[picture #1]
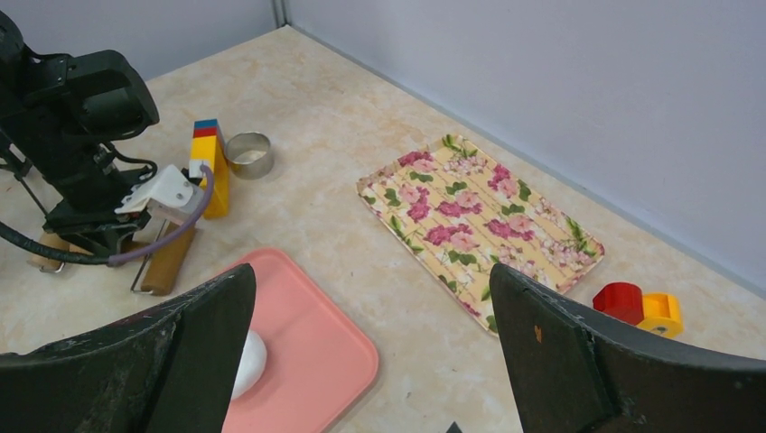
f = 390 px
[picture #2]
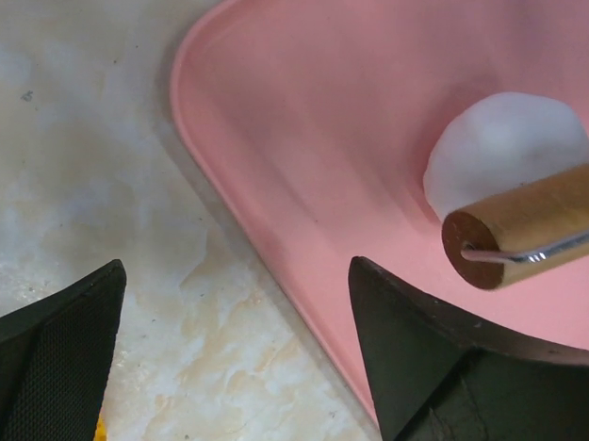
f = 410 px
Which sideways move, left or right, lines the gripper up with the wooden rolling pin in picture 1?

Left

